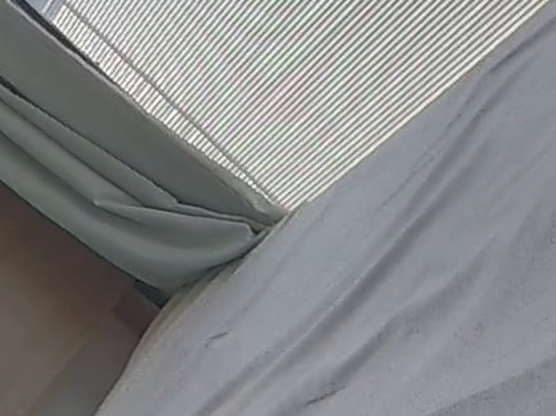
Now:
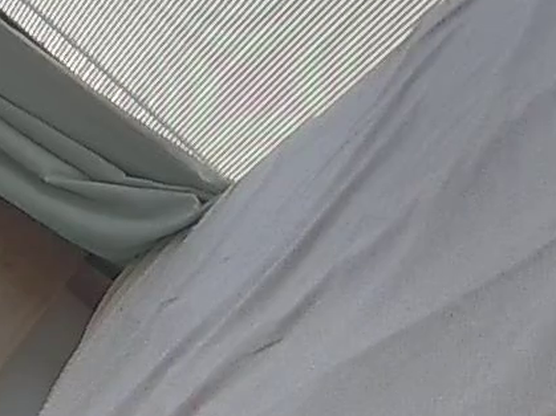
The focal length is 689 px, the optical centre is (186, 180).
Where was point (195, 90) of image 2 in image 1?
[252, 118]
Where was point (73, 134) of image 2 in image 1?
[126, 159]
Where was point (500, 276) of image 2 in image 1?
out of view
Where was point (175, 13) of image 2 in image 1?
[234, 39]
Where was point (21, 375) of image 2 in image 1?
[63, 402]
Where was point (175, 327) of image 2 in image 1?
[224, 366]
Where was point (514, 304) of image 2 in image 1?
out of view
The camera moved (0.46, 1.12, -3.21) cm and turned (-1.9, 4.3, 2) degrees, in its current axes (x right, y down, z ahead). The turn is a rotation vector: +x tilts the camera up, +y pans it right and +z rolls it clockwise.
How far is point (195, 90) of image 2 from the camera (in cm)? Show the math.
Match in image 1: (252, 118)
Lens distortion: small
Without the rotation = (252, 118) rotated by (1.9, -4.3, -2) degrees = (198, 94)
Shift in y = 94 - 90 = 4 px, too small to triangulate
Depth by eye ≈ 128.3 cm
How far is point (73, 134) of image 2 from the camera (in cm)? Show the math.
Match in image 1: (126, 159)
Lens distortion: small
Without the rotation = (126, 159) rotated by (1.9, -4.3, -2) degrees = (72, 139)
Shift in y = 139 - 134 = 5 px, too small to triangulate
Depth by eye ≈ 128.7 cm
